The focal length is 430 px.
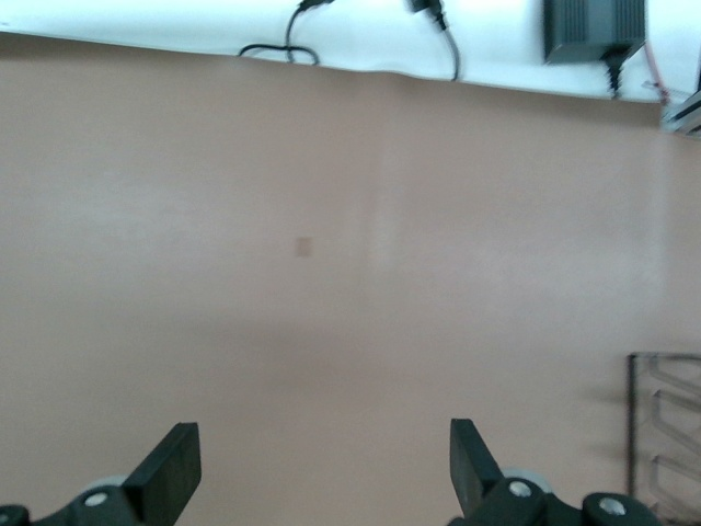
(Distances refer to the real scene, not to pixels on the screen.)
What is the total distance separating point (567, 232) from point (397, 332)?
0.942 ft

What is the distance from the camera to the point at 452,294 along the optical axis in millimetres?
624

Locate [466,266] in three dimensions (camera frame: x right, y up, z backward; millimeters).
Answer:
(165, 1, -624)

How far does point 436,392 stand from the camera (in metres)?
0.617

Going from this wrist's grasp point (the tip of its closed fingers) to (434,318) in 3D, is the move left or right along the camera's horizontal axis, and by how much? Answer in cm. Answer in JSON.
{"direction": "right", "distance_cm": 12.8}

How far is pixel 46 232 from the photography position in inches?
27.40

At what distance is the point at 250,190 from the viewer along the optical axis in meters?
0.665

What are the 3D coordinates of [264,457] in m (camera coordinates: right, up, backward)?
(-0.135, -0.286, -0.637)

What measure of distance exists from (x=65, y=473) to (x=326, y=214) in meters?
0.583

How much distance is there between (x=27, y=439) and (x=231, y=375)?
35.5cm

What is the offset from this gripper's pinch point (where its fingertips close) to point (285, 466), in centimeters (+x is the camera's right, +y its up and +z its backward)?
(-9.2, -23.5, -46.8)

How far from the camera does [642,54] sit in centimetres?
60.5

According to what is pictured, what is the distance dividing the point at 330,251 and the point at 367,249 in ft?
0.186

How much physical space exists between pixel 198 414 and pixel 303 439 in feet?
0.552

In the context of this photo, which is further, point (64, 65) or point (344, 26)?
point (64, 65)

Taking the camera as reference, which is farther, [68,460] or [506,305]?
[68,460]

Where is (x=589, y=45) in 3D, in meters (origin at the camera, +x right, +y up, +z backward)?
(0.322, 0.303, -0.573)

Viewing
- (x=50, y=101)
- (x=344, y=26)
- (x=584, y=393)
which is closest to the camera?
(x=584, y=393)

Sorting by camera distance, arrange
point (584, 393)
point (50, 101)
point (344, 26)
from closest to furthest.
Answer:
point (584, 393) < point (344, 26) < point (50, 101)

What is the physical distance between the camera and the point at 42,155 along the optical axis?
2.316 ft

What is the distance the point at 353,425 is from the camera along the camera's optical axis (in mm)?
626

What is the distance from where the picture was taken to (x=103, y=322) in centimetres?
67.6

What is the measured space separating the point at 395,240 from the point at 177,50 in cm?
47.3

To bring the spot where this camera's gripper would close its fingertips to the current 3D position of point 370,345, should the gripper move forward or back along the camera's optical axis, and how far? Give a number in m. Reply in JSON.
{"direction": "forward", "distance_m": 0.467}

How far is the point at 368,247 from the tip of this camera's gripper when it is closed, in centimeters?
48.7

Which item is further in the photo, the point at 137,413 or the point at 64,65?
the point at 64,65

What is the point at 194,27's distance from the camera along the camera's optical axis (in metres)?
0.669
